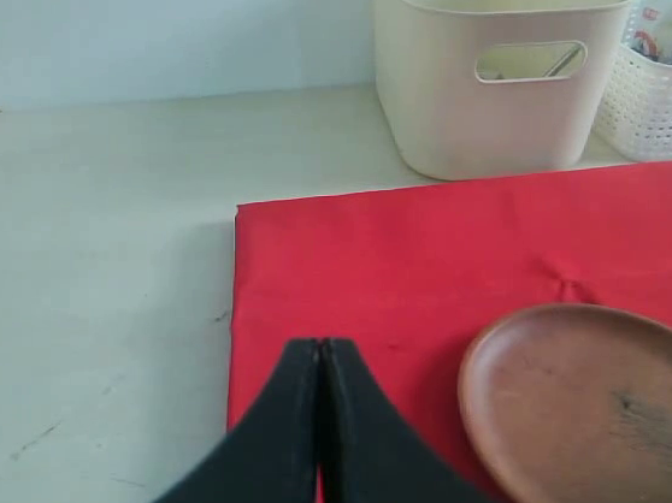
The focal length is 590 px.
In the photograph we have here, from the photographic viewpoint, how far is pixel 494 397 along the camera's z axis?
0.294m

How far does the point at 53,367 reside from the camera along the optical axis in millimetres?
332

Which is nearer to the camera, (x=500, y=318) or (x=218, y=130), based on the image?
(x=500, y=318)

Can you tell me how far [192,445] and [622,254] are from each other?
28.9 cm

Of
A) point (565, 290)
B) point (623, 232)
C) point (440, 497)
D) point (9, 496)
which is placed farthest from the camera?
point (623, 232)

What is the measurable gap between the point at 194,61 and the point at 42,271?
30.3 cm

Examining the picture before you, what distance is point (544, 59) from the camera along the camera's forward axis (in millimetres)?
513

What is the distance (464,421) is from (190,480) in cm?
22.4

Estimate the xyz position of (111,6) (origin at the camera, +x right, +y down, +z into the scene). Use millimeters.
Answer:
(-218, -238, 564)

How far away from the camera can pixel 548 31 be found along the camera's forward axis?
402 mm

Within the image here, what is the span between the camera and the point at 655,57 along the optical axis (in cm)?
58.4

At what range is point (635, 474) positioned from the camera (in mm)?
264

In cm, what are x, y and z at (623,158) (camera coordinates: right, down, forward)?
(24.7, -8.1, 51.9)

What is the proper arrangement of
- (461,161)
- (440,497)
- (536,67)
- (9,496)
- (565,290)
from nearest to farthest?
(440,497) < (9,496) < (565,290) < (461,161) < (536,67)

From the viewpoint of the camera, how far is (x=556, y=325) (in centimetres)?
32.1

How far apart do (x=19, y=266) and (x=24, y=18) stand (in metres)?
0.294

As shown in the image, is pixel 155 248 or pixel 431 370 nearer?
pixel 431 370

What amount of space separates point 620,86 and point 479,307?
281 millimetres

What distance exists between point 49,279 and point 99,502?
176 millimetres

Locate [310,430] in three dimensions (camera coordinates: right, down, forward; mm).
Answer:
(-4, 26, 87)

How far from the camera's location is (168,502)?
6.4 centimetres

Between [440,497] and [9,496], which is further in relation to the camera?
[9,496]

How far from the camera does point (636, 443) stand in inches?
10.84
